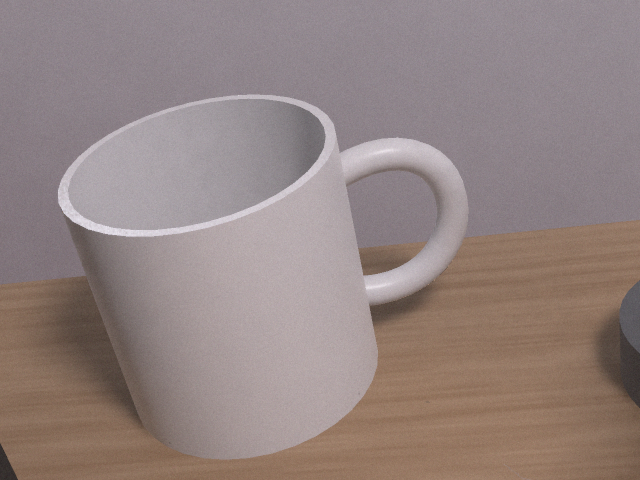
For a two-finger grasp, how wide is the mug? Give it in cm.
11.5 centimetres
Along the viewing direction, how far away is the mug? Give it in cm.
26.5 centimetres
